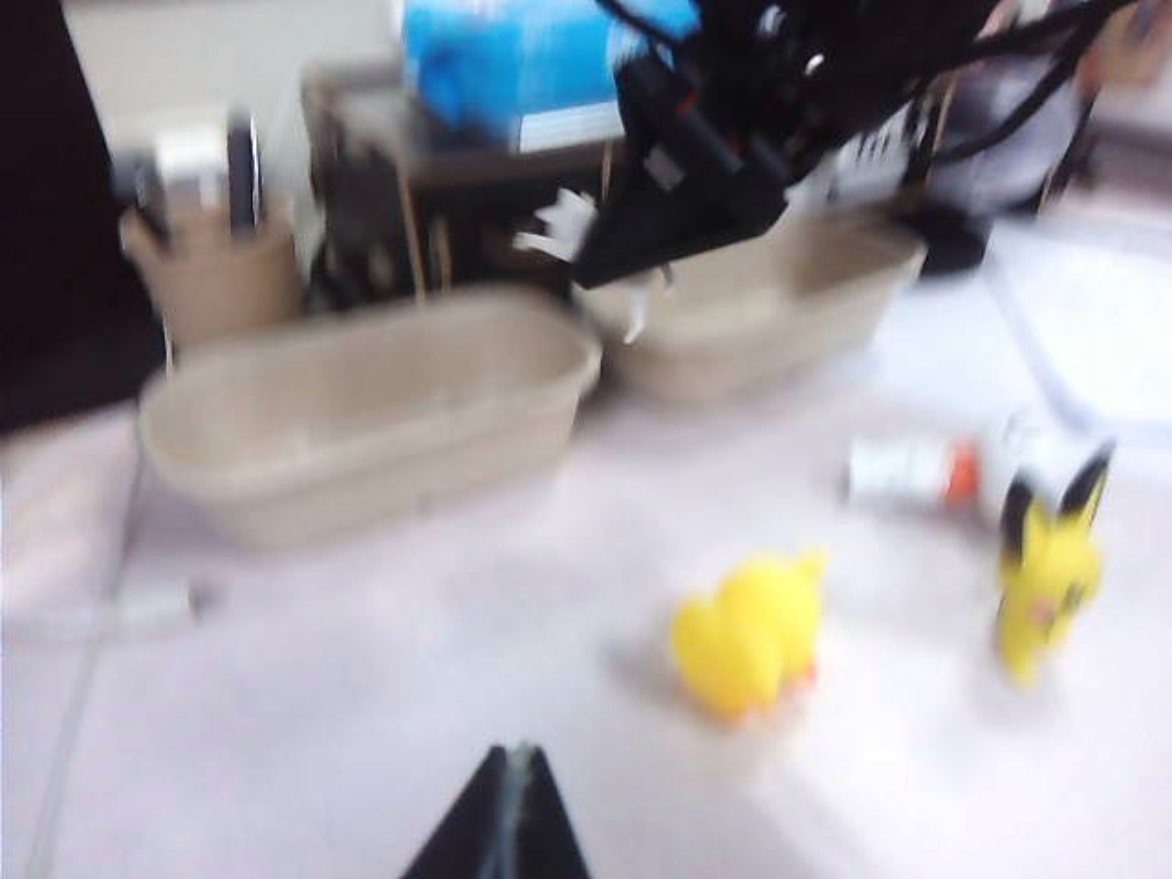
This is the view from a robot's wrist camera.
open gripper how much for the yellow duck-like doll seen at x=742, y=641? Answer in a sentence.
That'd be about 0.044 m.
